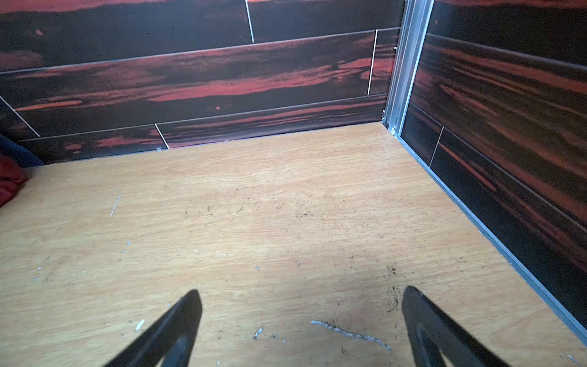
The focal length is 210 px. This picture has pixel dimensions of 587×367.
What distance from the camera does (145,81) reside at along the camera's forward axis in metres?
0.374

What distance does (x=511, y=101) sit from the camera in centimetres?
23.8

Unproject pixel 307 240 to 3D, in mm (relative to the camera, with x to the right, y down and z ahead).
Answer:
(16, 67, 239)

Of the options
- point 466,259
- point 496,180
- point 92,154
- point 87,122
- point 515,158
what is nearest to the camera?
point 466,259

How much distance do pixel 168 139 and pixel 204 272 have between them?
0.332m

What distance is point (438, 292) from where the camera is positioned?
0.189 m

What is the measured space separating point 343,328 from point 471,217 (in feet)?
0.680

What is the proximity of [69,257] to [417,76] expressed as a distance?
0.577 m

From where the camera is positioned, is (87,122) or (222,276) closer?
(222,276)

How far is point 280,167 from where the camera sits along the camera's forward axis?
350 mm

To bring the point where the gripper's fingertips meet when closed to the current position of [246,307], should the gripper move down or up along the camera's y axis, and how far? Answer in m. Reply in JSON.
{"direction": "down", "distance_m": 0.060}

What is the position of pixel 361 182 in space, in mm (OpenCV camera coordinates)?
(102, 3, 311)

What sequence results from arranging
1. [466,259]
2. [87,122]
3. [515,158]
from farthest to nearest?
[87,122] → [515,158] → [466,259]

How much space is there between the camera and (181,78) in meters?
0.377

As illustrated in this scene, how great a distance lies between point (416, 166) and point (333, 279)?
23.7cm

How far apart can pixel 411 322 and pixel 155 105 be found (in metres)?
0.486

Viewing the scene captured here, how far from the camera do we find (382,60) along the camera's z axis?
398 mm

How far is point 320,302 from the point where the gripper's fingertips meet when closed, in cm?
11.3

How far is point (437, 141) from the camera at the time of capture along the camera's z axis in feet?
1.169

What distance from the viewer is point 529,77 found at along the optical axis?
8.57 inches

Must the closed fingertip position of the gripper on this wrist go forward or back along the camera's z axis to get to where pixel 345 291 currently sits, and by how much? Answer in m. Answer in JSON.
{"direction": "forward", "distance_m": 0.101}

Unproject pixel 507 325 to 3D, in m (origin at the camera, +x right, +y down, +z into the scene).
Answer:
(0.174, 0.111, 0.168)

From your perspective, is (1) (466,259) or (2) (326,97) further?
(2) (326,97)

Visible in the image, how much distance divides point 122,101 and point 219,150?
199mm

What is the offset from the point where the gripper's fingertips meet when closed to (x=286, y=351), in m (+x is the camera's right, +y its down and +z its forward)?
(-0.005, 0.079, 0.071)

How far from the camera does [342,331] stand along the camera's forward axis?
0.172 metres

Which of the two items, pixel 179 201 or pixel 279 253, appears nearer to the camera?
pixel 279 253
